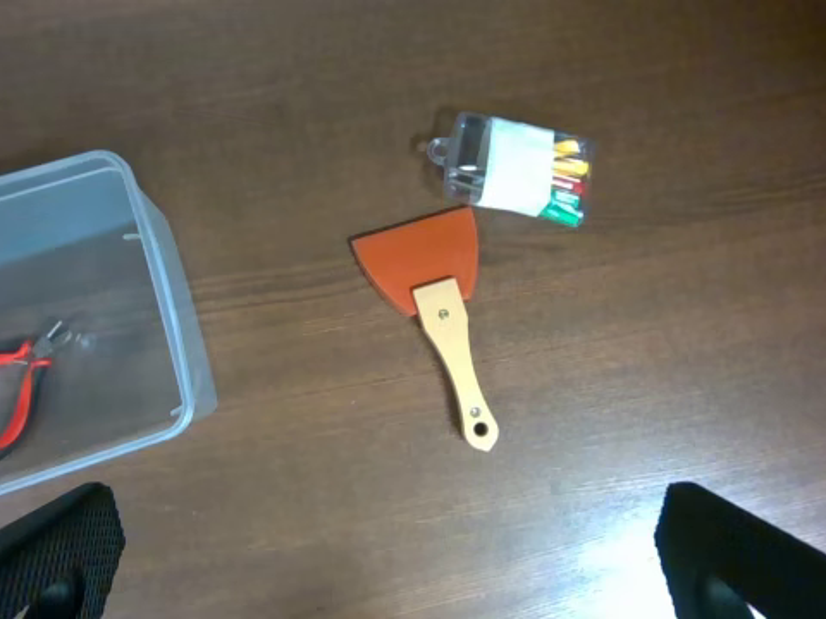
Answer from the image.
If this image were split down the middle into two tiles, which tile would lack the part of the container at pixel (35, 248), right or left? right
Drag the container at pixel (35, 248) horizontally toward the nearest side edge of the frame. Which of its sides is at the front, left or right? left
